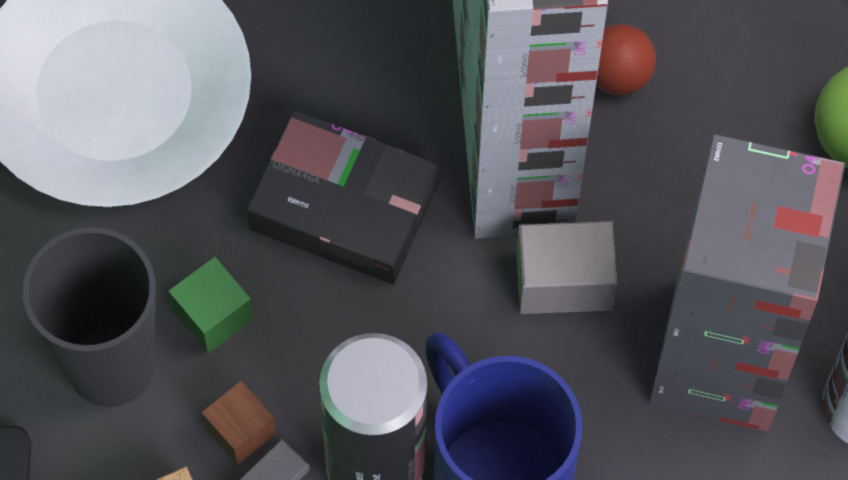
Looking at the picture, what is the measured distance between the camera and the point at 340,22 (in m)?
1.613

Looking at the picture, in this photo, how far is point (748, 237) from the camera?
1.351m

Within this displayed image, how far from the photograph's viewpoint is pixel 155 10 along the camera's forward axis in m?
1.605

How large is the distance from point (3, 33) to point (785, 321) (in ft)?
1.615

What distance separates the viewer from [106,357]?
143.0 cm

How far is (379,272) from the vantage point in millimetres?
1542

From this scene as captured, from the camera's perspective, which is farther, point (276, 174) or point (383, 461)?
point (276, 174)

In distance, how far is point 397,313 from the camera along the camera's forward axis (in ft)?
5.069

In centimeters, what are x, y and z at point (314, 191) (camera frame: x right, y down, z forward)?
(-6.0, -2.6, 154.1)

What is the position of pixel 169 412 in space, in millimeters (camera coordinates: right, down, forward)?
(-137, 93, 1522)

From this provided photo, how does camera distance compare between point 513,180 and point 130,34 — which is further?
point 130,34

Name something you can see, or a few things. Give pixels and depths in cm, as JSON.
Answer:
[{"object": "box", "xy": [343, 196], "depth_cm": 154.0}, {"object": "cup", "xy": [94, 309], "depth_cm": 151.3}]

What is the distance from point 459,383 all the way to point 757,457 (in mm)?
188

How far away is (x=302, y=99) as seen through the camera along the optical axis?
159.4 centimetres

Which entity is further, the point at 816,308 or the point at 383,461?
the point at 816,308

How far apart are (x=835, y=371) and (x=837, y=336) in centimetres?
6.8

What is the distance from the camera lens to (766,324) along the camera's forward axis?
1.382 meters

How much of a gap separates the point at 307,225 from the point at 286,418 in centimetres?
10.5
